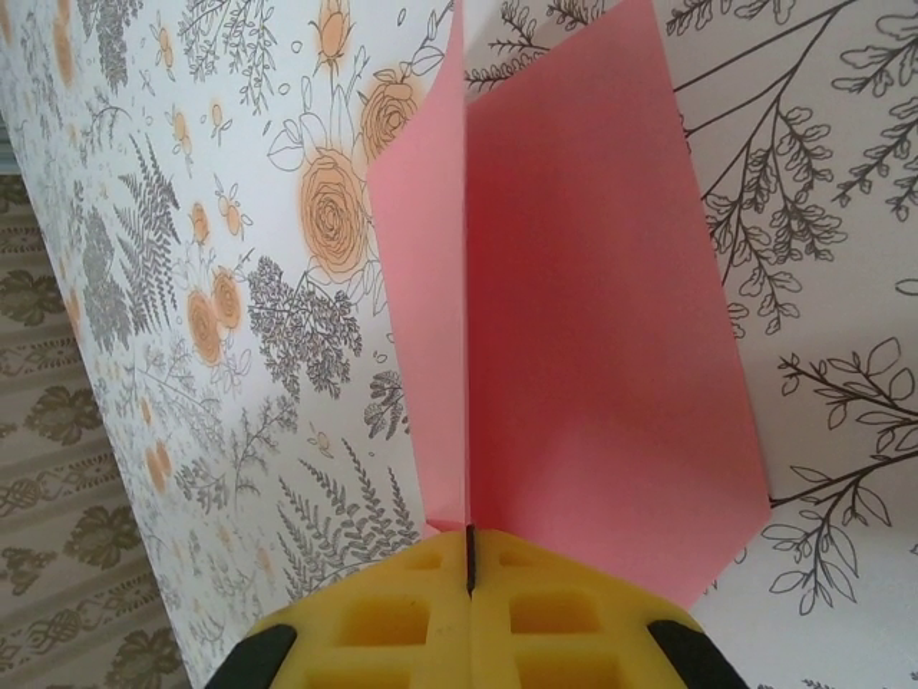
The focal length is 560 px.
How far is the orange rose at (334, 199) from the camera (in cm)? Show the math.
Actual size ~ 4.1 cm
Endpoints: (334, 151), (334, 277)
Size in pixels = 277 - 151 = 126 px
Distance = focal length * actual size / size in pixels = 560 * 4.1 / 126 = 18.2 cm
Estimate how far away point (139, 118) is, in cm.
29.4
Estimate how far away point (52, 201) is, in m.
0.499
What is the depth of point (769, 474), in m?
0.102
